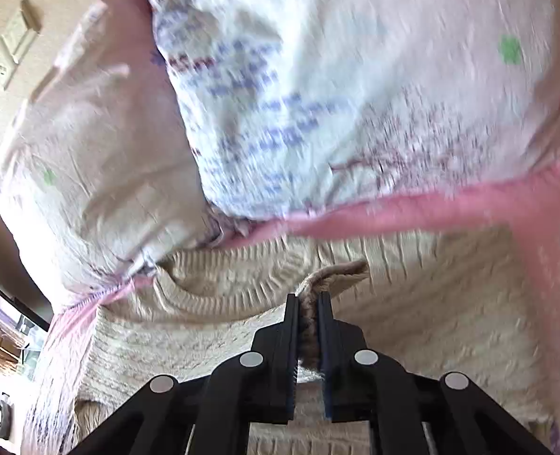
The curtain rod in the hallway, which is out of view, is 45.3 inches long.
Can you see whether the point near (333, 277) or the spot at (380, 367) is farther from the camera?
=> the point near (333, 277)
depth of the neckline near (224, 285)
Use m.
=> 0.304 m
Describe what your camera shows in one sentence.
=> Black gripper fingers are at a bunched-up fold of a beige garment lying on a pink bed, with floral-patterned pillows behind it.
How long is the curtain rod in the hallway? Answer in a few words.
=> 45.3 inches
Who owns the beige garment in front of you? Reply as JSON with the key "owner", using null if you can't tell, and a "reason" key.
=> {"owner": null, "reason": "The photo can't show who owns the garment."}
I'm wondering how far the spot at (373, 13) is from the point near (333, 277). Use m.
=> 0.179 m
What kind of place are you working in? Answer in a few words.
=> On a bed with pillows
